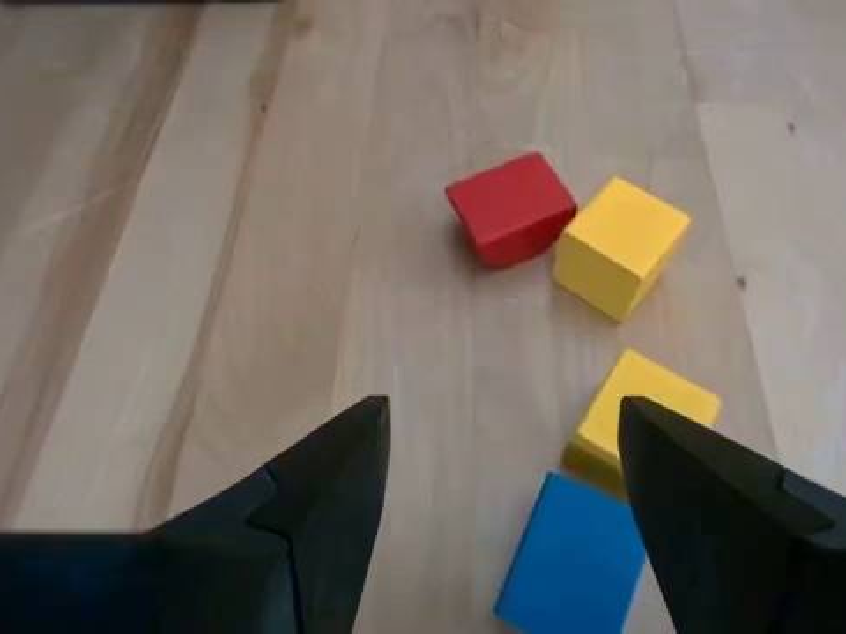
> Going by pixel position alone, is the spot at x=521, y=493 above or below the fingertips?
below
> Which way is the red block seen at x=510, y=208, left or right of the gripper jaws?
right
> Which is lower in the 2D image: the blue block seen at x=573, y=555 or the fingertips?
the blue block seen at x=573, y=555
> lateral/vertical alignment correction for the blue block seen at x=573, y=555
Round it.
right: 2 centimeters, then down: 5 centimeters
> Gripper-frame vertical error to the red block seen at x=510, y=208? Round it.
up: 2 centimeters
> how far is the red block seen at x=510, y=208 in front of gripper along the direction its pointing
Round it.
10 centimeters
